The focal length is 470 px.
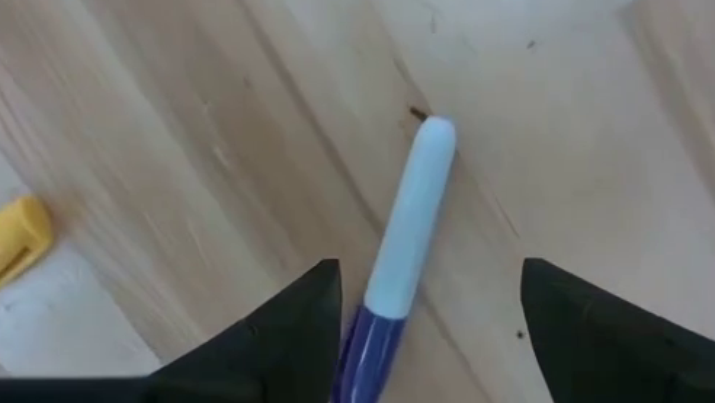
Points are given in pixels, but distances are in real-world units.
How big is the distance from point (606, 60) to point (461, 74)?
35mm

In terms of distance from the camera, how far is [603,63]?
0.110 m

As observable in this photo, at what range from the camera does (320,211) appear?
12.6cm

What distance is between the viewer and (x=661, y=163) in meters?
0.114

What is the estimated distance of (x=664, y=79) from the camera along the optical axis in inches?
4.29

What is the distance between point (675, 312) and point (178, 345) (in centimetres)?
14.0

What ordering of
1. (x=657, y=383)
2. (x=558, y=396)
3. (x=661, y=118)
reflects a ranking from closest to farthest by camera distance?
(x=657, y=383) < (x=558, y=396) < (x=661, y=118)

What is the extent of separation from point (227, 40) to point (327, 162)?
0.039 metres

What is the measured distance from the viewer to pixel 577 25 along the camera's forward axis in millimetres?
108

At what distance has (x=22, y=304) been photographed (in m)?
0.142

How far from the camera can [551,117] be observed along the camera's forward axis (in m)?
0.114

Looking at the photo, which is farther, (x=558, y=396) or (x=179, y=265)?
(x=179, y=265)

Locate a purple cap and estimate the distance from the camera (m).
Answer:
(371, 358), 0.123 m

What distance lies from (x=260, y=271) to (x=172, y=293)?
27mm

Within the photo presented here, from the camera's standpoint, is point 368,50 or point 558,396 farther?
point 368,50

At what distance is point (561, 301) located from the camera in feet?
0.275

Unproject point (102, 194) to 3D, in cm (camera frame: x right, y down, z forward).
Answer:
(-6.9, -0.2, 13.2)

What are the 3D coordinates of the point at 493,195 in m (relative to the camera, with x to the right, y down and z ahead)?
(0.035, -0.002, 0.120)
